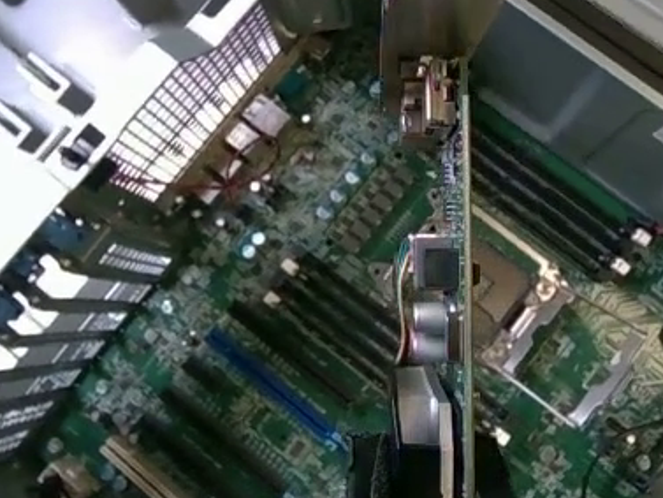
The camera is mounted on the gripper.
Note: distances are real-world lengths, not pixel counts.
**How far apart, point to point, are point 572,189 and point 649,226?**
About 4.7 cm

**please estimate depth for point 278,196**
About 41.3 cm

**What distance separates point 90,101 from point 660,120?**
About 34.5 cm

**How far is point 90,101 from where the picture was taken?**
About 45.2 cm

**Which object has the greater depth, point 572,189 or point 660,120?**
Point 572,189

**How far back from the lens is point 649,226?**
About 38.2 cm

